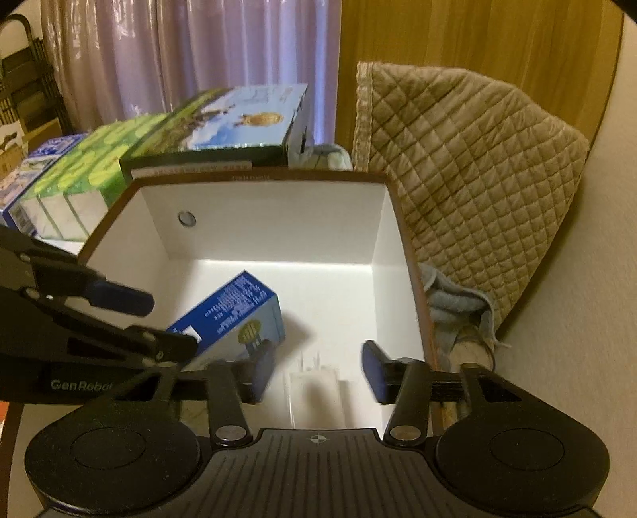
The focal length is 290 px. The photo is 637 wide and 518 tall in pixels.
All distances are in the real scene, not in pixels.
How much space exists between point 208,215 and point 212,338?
14.1cm

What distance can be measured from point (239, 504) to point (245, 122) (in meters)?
0.351

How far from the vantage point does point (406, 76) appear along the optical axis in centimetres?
32.8

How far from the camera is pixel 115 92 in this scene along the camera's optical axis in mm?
1117

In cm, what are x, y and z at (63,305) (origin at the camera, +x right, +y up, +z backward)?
(-10.9, -1.3, -9.4)

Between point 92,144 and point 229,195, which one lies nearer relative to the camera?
point 229,195

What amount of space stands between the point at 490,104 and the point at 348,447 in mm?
466

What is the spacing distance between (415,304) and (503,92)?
0.385 m

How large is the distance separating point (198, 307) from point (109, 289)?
7.1 cm

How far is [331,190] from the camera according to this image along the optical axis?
0.257 meters

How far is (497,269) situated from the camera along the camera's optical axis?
0.501 meters

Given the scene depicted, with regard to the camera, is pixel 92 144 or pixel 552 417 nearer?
pixel 552 417

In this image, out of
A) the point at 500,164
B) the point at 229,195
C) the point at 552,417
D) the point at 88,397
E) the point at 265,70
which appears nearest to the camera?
the point at 552,417

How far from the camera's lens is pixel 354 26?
0.320 m

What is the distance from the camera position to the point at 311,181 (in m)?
0.251

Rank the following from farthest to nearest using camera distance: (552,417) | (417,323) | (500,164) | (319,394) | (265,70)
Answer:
(265,70)
(500,164)
(319,394)
(417,323)
(552,417)

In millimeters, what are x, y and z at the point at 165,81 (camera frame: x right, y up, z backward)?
(-704, 909, -1041)

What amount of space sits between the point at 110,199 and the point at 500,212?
592 millimetres

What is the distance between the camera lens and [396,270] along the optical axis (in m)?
0.215

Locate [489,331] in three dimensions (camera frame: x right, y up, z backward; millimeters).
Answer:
(353, -114, -528)

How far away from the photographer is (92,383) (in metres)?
0.080

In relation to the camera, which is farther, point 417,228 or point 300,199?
point 417,228

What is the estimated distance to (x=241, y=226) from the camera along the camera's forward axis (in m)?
0.294
